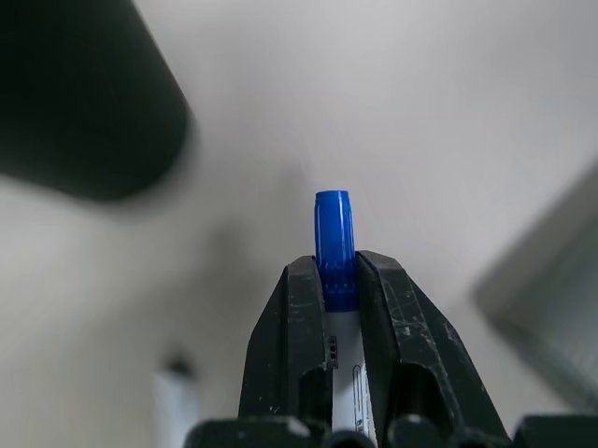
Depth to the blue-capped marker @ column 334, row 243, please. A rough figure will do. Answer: It's roughly 4 inches from the lens.
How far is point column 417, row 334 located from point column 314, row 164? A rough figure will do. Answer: About 4 inches apart.
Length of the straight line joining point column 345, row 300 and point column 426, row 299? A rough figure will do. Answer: About 1 inch apart.
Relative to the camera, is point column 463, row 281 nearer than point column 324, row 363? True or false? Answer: False
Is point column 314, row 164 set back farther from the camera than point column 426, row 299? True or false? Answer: True
